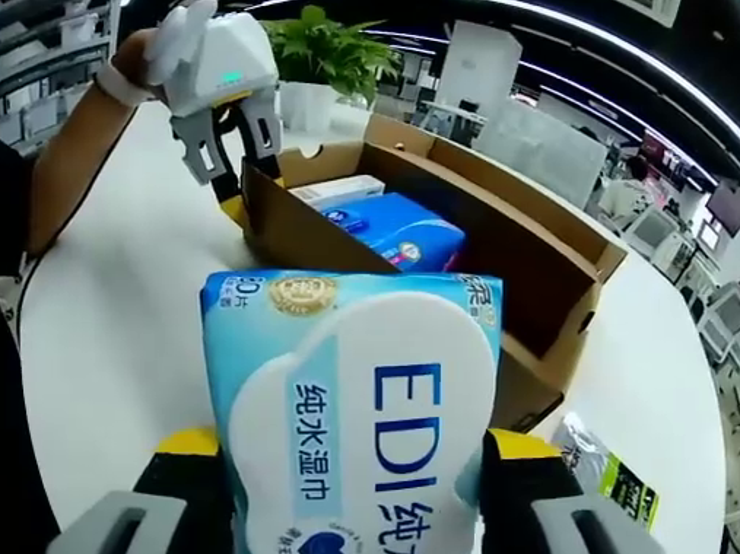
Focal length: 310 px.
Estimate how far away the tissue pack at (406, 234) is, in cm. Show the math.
Real size: about 9.7 cm
Opposite edges: (352, 203), (449, 260)
Apparent size = sqrt((449 - 352)^2 + (260 - 203)^2) = 113 px
Distance = focal length * real size / apparent size = 310 * 9.7 / 113 = 26.6 cm
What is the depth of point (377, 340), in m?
0.08
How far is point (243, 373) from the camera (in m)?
0.08
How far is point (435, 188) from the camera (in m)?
0.28
